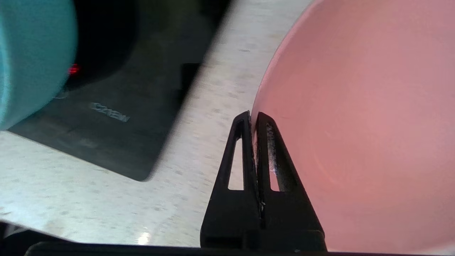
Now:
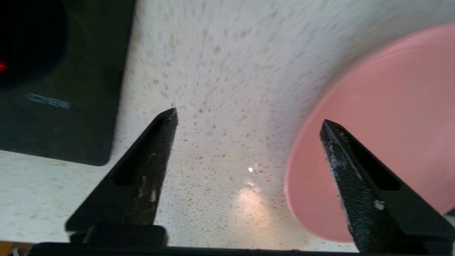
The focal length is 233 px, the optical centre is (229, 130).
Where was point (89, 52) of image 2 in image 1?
[159, 71]
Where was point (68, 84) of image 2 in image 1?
[131, 98]
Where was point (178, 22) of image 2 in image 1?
[256, 57]
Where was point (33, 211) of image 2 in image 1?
[66, 208]
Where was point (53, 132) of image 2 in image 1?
[105, 140]
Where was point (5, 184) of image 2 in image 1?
[47, 177]
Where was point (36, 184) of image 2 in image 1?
[75, 184]
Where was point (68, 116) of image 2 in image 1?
[122, 128]
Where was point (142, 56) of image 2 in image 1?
[210, 84]
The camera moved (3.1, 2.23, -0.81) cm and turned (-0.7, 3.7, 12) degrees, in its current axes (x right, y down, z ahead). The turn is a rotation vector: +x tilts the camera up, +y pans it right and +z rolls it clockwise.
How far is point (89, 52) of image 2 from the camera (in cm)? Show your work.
Match in image 1: (159, 71)
Lens distortion: small
Corrected for the turn = (159, 71) rotated by (0.7, -3.7, -12) degrees = (131, 84)
Parallax in x = 131 − 89 = 42 px
Pixels from centre = 131 − 229 = -98 px
Depth = (focal length × move right − pixels from centre × move ahead) / parallax = (233 × 3.1 − (-98) × (-0.81)) / 42 = (722.3 − 79.38) / 42 = 642.92 / 42 = 15.3 cm
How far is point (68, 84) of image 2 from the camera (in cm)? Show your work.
Match in image 1: (131, 98)
Lens distortion: small
Corrected for the turn = (131, 98) rotated by (0.7, -3.7, -12) degrees = (108, 117)
Parallax in x = 108 − 68 = 40 px
Pixels from centre = 108 − 229 = -121 px
Depth = (focal length × move right − pixels from centre × move ahead) / parallax = (233 × 3.1 − (-121) × (-0.81)) / 40 = (722.3 − 98.01) / 40 = 624.29 / 40 = 15.6 cm
